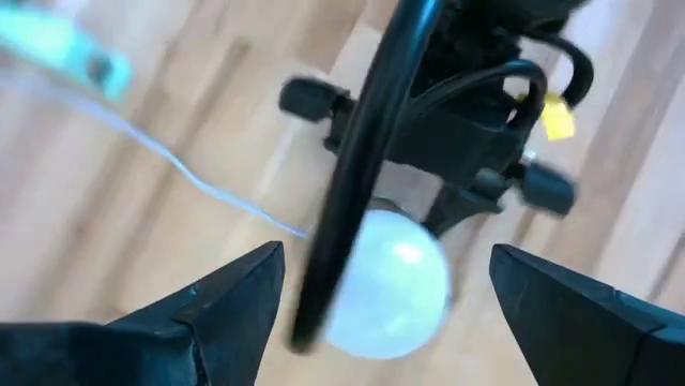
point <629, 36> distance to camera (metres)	0.30
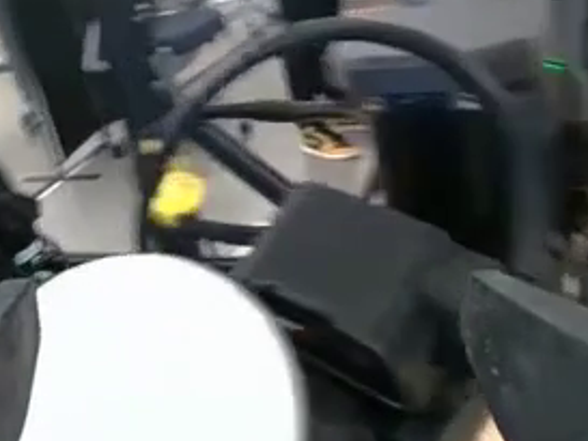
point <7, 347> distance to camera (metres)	0.09
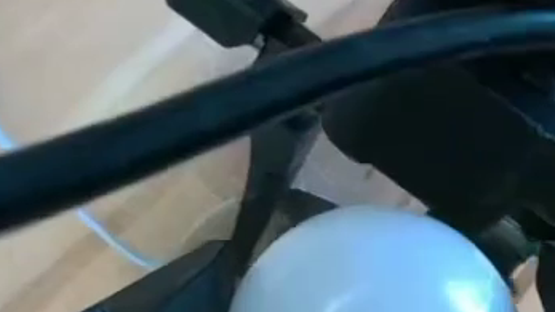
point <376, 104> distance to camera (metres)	0.11
